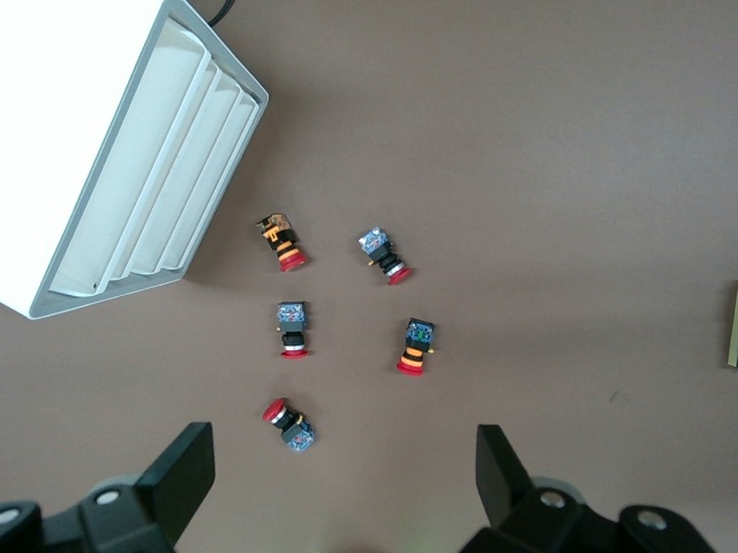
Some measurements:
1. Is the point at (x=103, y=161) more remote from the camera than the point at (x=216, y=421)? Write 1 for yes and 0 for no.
0
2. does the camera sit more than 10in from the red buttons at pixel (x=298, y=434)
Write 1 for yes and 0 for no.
1
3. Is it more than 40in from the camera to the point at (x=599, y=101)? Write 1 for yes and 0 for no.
0
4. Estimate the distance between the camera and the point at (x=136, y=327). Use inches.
25.8in
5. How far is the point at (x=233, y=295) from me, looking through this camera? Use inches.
25.4in
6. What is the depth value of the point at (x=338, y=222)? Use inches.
24.7in
